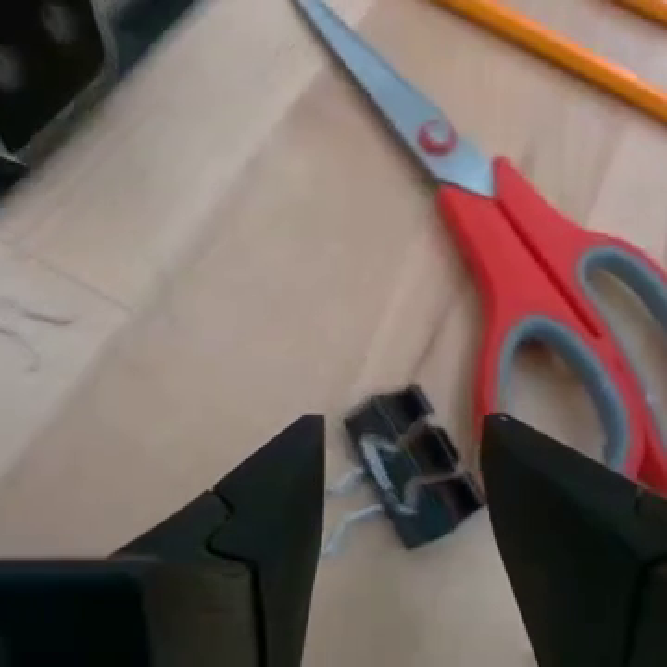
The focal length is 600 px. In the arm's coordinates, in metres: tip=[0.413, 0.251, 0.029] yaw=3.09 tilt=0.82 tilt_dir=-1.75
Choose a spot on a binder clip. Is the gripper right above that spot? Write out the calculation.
Binder clip: at (412, 469)
Where the gripper would land: (375, 469)
Offset right in the picture ≈ 0.008 m
Offset up in the picture ≈ -0.001 m
Picture right, in the arm's axes = (cos(yaw), sin(yaw)) = (cos(3.09), sin(3.09)) = (-0.999, 0.052)
Picture up, in the arm's axes = (-sin(yaw), cos(yaw)) = (-0.052, -0.999)
Move = offset right × picture right + offset up × picture up = 0.008 × (-0.999, 0.052) + (-0.001) × (-0.052, -0.999) = (-0.008, 0.001) m
Target = tip + move = (0.413, 0.251) + (-0.008, 0.001) = (0.405, 0.252) m
Distance to move = √((-0.008)² + 0.001²) = 0.008 m
Lined up (within 0.02 m)? 0.008 < 0.02, so yes
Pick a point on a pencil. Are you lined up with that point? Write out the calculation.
Pencil: at (536, 39)
Where the gripper would land: (375, 469)
Offset right in the picture ≈ 0.057 m
Offset up in the picture ≈ 0.142 m
Picture right, in the arm's axes = (cos(yaw), sin(yaw)) = (cos(3.09), sin(3.09)) = (-0.999, 0.052)
Picture up, in the arm's axes = (-sin(yaw), cos(yaw)) = (-0.052, -0.999)
Move = offset right × picture right + offset up × picture up = 0.057 × (-0.999, 0.052) + 0.142 × (-0.052, -0.999) = (-0.064, -0.139) m
Target = tip + move = (0.413, 0.251) + (-0.064, -0.139) = (0.349, 0.112) m
Distance to move = √((-0.064)² + (-0.139)²) = 0.153 m
Lined up (within 0.02 m)? 0.153 ≥ 0.02, so no
